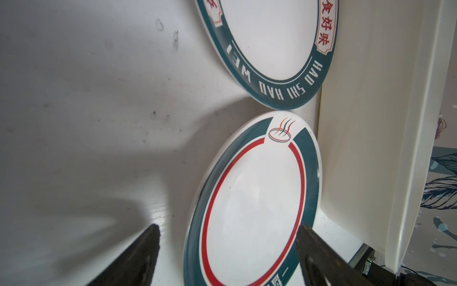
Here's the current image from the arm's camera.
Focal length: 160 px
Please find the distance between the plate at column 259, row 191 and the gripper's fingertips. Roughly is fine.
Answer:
7 centimetres
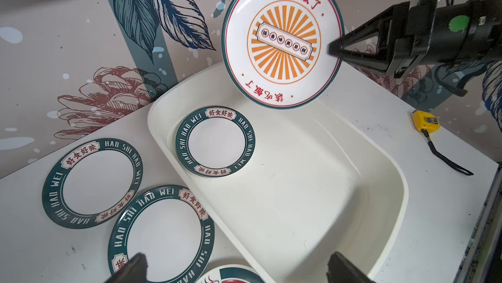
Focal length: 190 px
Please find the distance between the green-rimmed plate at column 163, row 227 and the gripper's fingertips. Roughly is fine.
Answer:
30 centimetres
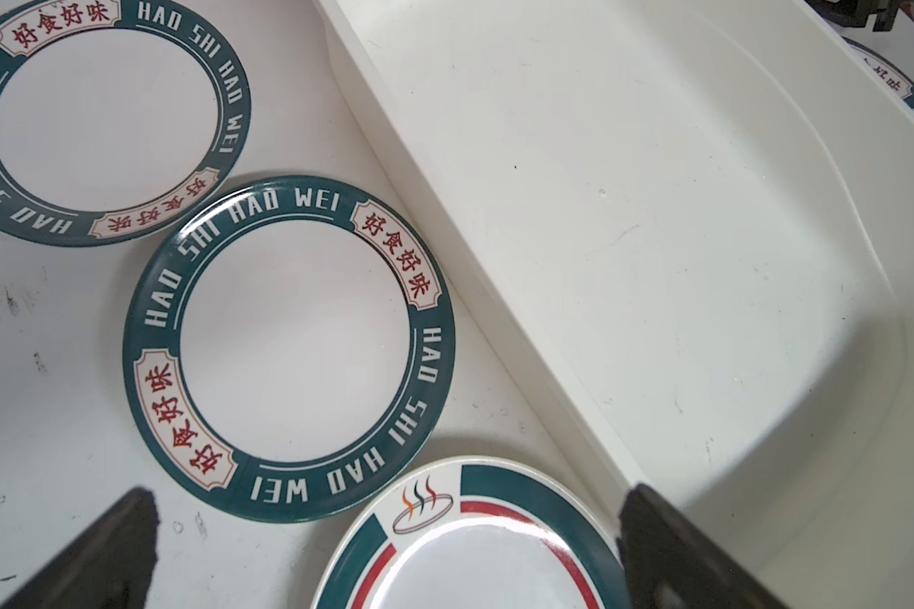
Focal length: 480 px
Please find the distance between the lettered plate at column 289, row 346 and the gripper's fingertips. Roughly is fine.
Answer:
19 centimetres
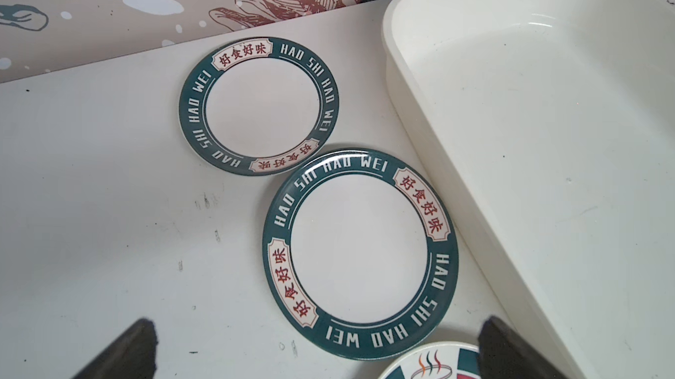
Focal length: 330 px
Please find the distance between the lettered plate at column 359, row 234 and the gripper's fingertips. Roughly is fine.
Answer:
23 centimetres
